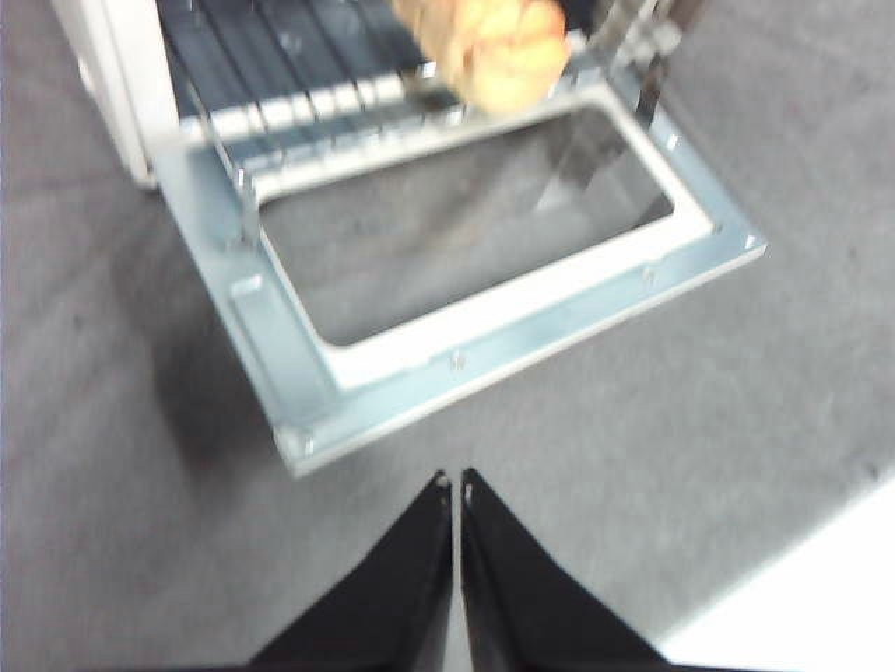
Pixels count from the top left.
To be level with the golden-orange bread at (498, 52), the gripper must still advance 7.6 in.
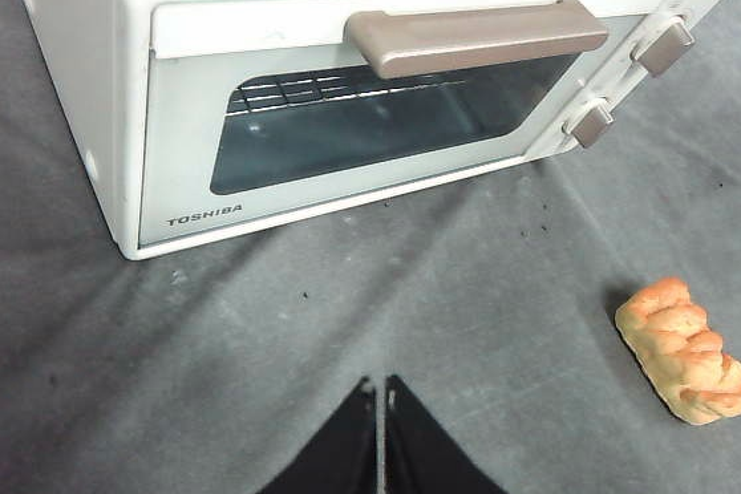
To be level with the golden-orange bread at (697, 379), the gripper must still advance 9.3 in.
